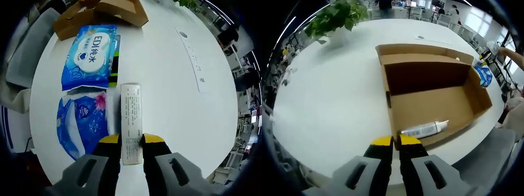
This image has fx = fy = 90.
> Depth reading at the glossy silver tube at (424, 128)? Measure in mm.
It's about 164mm away.
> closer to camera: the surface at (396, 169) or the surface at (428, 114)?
I'd say the surface at (396, 169).
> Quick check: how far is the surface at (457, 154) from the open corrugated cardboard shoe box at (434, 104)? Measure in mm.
Estimated: 169mm.
